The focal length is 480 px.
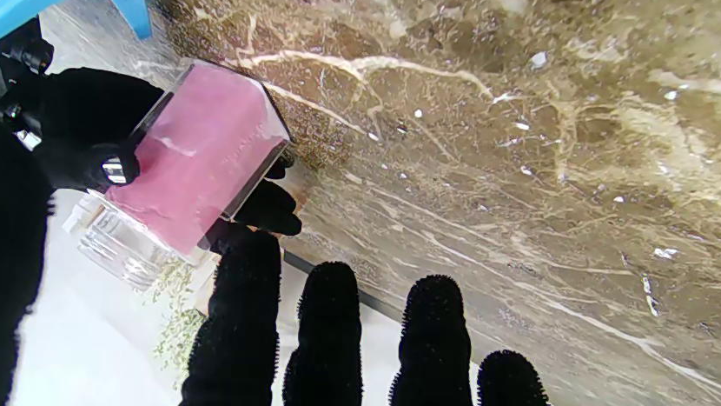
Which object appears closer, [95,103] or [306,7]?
[306,7]

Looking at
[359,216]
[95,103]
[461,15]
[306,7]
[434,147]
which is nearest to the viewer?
[461,15]

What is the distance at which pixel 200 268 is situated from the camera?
0.847 meters

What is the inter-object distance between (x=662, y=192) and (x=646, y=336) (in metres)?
0.137

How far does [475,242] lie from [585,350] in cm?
13.6

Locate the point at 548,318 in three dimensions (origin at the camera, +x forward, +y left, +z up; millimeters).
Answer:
(344, -128, -81)

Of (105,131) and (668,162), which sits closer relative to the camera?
(668,162)

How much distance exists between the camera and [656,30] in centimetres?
13.5

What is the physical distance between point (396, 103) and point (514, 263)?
0.438 feet

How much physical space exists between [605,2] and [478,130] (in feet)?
0.249

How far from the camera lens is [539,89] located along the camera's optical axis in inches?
6.74

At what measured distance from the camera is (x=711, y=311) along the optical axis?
22.8 cm

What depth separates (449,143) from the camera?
224 millimetres

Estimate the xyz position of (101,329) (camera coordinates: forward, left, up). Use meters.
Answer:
(0.846, 0.505, -0.244)

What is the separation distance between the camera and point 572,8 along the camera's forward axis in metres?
0.141

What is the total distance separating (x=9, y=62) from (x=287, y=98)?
0.148 meters

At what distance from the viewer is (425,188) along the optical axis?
0.273 metres

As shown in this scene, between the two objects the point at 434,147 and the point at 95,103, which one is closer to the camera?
the point at 434,147

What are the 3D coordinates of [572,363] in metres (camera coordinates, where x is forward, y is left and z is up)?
(0.398, -0.169, -0.131)

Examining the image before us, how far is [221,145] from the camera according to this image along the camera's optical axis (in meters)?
0.274

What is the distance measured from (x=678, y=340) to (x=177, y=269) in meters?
0.791

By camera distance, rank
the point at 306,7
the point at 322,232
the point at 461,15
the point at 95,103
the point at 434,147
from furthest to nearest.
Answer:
the point at 322,232 > the point at 95,103 > the point at 434,147 > the point at 306,7 > the point at 461,15

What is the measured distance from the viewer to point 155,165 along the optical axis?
26.3 centimetres
